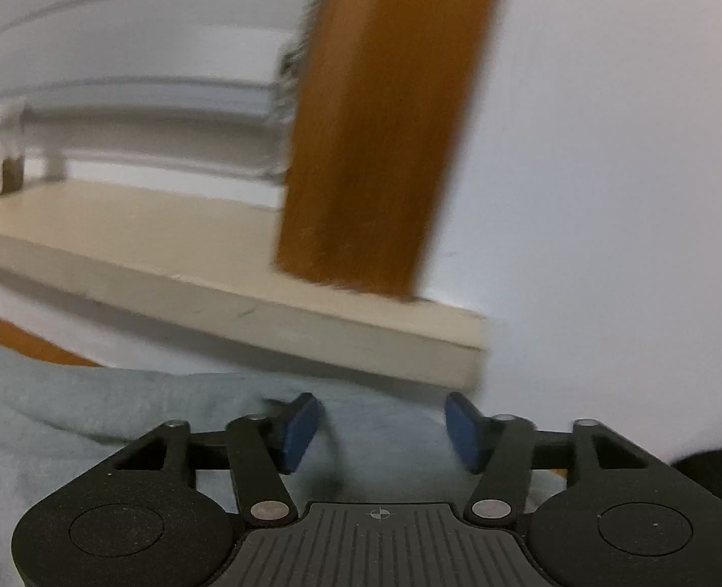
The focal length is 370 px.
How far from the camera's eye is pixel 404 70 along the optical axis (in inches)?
5.72

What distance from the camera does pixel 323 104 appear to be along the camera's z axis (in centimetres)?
15.6

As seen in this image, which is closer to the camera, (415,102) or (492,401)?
(415,102)

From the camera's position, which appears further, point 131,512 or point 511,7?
point 511,7

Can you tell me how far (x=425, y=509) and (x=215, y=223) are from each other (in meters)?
0.22

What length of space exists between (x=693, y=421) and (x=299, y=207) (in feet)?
1.09

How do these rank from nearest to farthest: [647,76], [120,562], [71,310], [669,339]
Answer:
[120,562] < [647,76] < [669,339] < [71,310]

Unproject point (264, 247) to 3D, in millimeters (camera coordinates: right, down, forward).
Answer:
(-55, -26, 211)

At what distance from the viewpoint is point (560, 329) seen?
197mm

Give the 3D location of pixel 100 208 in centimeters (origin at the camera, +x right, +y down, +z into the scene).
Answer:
(-19.3, -6.5, 22.7)

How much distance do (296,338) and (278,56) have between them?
19.1 centimetres

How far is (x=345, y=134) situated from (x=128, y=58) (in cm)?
22.9

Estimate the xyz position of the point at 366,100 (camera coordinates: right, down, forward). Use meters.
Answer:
(0.002, -0.085, 0.151)

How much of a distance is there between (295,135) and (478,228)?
101 millimetres

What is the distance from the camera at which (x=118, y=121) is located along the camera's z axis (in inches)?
10.07

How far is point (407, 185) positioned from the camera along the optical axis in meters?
0.17

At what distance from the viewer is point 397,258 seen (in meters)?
0.18

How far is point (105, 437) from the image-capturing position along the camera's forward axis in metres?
0.15

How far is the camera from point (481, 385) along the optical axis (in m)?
0.21

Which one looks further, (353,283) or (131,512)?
(353,283)

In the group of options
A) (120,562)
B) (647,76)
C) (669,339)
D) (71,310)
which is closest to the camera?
(120,562)

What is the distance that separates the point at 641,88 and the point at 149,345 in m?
0.34

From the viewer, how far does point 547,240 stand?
0.18m
